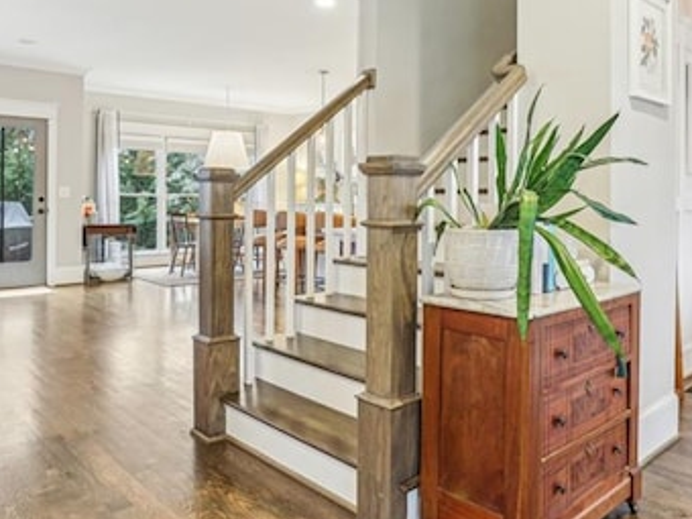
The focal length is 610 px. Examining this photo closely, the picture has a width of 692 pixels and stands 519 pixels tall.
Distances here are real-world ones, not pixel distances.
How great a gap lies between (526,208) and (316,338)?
1.66 metres

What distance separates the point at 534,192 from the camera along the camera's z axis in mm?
1801

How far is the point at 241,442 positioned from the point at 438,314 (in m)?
1.30

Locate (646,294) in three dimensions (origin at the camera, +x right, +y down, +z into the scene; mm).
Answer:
(1255, 141, 2485)

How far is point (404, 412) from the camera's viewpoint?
77.9 inches

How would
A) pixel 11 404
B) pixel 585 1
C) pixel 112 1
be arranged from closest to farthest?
pixel 585 1, pixel 11 404, pixel 112 1

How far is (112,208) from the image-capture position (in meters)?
8.90

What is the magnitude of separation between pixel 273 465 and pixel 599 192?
1.69 metres

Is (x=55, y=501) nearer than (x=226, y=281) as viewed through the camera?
Yes

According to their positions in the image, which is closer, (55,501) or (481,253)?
(481,253)

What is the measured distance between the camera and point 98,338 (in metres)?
4.95

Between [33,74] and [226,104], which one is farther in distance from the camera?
[226,104]

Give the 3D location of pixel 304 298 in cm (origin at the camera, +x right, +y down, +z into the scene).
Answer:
(-20, 19, 315)

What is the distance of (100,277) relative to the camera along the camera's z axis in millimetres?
8158

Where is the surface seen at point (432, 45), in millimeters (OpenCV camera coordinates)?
(500, -1229, 3380)

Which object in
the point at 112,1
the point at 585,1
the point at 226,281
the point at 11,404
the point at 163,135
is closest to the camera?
the point at 585,1

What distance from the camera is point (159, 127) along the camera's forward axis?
378 inches

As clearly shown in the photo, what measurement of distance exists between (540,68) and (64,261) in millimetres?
6975

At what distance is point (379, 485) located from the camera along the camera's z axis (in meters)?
2.01

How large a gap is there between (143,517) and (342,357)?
3.18 ft

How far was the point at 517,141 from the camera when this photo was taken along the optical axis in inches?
97.8

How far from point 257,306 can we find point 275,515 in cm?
409

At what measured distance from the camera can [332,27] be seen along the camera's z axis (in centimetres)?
562
